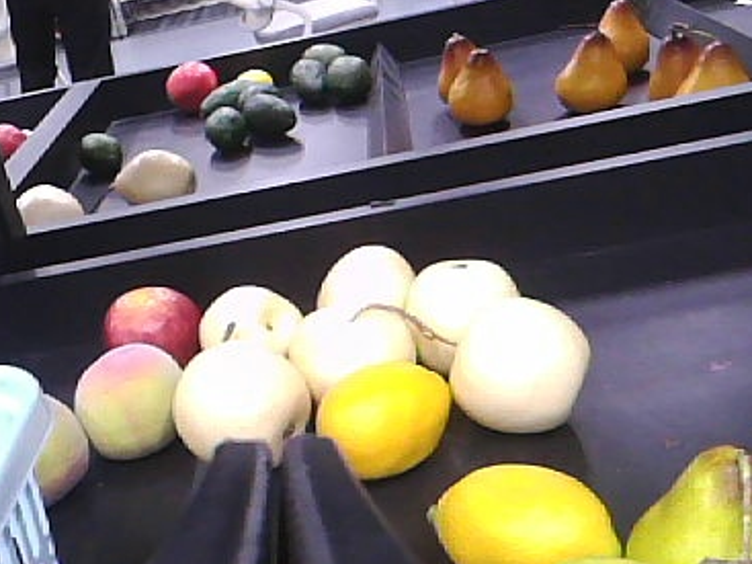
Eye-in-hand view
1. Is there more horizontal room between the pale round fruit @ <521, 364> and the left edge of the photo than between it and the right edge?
yes
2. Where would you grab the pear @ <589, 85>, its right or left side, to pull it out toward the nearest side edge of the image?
right
